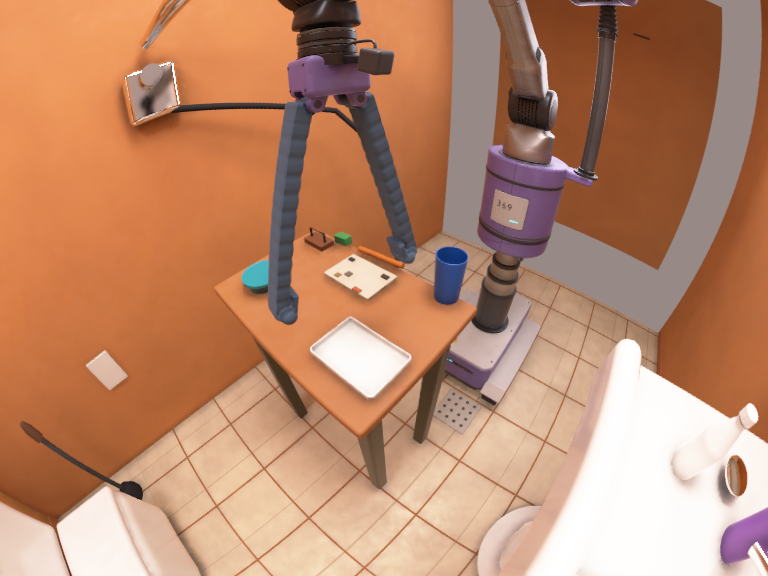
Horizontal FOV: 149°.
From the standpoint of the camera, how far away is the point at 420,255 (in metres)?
2.237

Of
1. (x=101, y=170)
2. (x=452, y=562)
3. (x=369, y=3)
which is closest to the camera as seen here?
(x=101, y=170)

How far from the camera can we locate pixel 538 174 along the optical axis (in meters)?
0.778

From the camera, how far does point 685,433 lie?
0.881ft

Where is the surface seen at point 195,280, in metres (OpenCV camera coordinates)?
(-0.758, -0.030, 1.024)

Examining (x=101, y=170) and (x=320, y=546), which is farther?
(x=320, y=546)

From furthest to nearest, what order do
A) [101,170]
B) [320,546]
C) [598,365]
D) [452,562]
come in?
[598,365], [320,546], [452,562], [101,170]

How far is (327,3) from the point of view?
7.15 inches

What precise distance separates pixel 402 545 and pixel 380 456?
0.521m

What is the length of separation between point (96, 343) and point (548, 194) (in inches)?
66.93

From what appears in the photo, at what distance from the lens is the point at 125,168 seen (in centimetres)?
63.5

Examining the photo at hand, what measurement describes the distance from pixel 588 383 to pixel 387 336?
138.4 cm

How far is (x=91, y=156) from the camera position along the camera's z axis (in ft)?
1.706

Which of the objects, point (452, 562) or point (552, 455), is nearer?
point (452, 562)

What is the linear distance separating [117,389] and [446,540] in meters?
1.474

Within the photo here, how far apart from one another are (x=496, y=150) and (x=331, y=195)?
82.9cm

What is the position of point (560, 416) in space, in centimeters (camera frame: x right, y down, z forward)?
(87.2, 63.5, 118.7)

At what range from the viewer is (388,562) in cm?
76.7

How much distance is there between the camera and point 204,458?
41.49 inches

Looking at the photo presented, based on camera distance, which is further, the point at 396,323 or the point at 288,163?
the point at 396,323

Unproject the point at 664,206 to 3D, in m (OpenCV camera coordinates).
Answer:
(2.565, -0.745, 1.765)

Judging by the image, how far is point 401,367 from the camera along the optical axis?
531 mm

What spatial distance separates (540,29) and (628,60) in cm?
84.3
